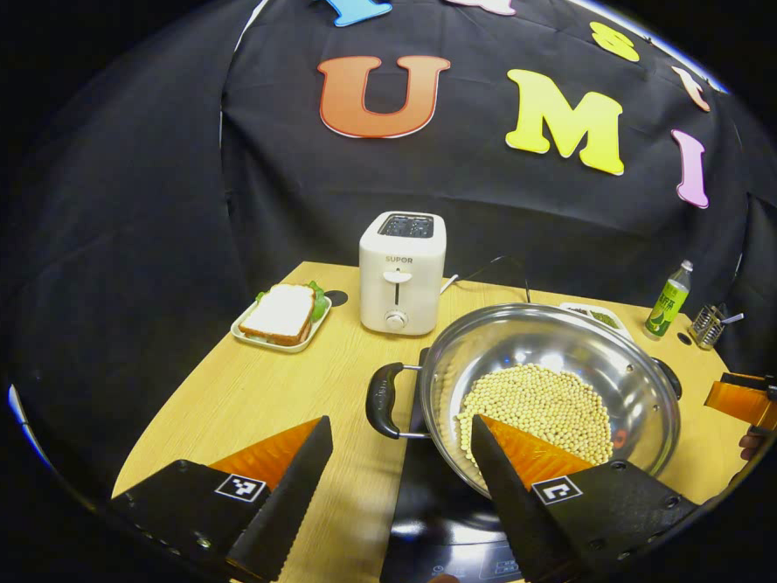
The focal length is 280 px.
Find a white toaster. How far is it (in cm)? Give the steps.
Pixel: (403, 237)
Edge pixels: (360, 268), (442, 276)
Apparent span = sqrt((442 - 360)^2 + (276 - 268)^2) = 82 px
Physical span: about 11.6 cm
Distance from the camera = focal length * physical span / apparent span = 280 * 11.6 / 82 = 39.6 cm
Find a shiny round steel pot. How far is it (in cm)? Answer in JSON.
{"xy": [531, 333], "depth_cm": 33.8}
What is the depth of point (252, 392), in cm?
33.6
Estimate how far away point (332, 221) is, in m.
0.65
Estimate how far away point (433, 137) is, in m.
0.52
